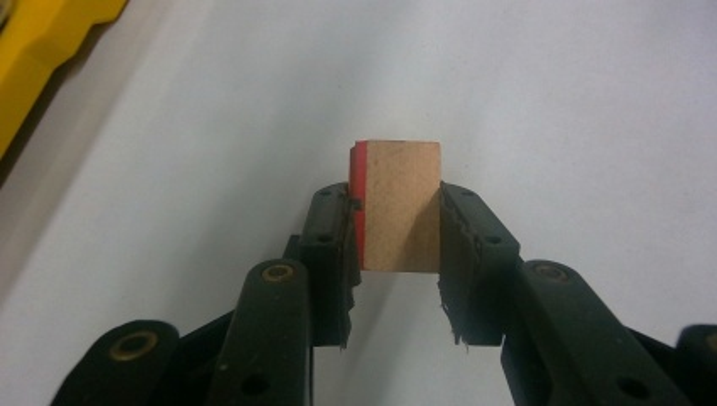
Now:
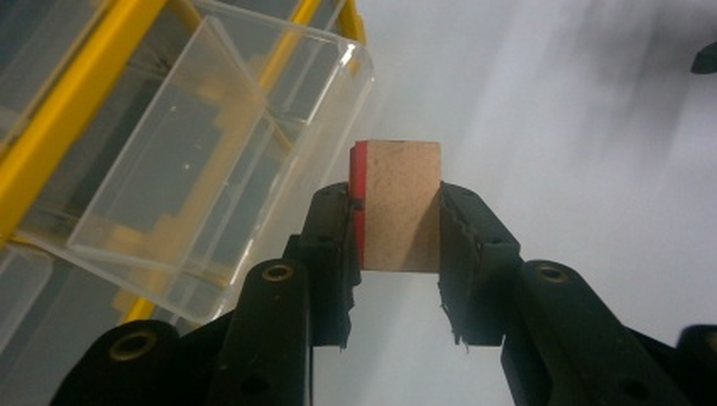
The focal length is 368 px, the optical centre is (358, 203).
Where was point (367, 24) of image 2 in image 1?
out of view
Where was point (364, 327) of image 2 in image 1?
hidden
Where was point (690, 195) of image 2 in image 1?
out of view
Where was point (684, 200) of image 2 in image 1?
out of view
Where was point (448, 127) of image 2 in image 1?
out of view
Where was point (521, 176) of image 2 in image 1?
[533, 67]
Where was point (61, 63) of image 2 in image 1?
out of view
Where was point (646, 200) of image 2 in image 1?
out of view
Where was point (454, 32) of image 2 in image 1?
out of view
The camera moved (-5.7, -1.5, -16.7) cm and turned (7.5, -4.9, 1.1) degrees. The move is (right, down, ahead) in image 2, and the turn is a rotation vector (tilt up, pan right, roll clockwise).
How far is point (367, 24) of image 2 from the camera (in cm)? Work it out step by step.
Match in image 1: out of view, so can't triangulate
Estimated depth ≈ 38.8 cm
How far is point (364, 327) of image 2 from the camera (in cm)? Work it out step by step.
Match in image 1: hidden, so can't triangulate
Estimated depth ≈ 30.1 cm
